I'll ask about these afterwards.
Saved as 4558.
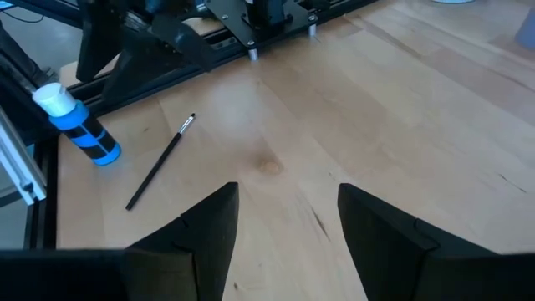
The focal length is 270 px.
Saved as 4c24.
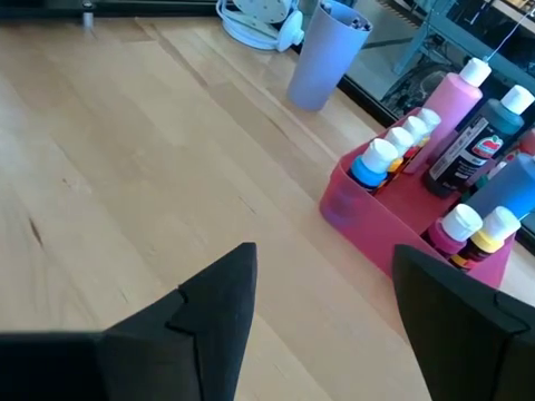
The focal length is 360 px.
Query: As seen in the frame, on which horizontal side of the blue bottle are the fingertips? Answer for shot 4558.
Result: right
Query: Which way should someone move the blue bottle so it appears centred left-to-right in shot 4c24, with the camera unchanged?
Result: left
